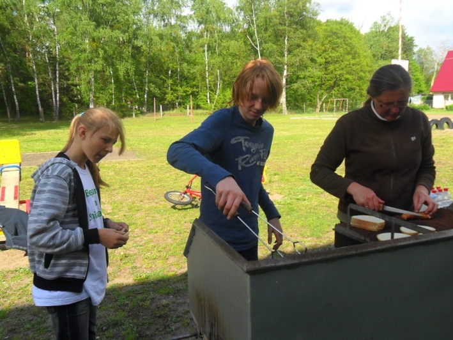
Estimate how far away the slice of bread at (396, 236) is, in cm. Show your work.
Endpoints: (377, 239), (410, 235)
Real size ~ 14.3 cm
Size in pixels = sqrt((410 - 377)**2 + (239 - 235)**2) = 33 px
Focal length ~ 390 px
Distance = focal length * real size / size in pixels = 390 * 14.3 / 33 = 169.0 cm
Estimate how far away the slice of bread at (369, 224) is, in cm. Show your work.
Endpoints: (350, 219), (384, 225)
Real size ~ 16.5 cm
Size in pixels = sqrt((384 - 350)**2 + (225 - 219)**2) = 35 px
Distance = focal length * real size / size in pixels = 390 * 16.5 / 35 = 183.9 cm
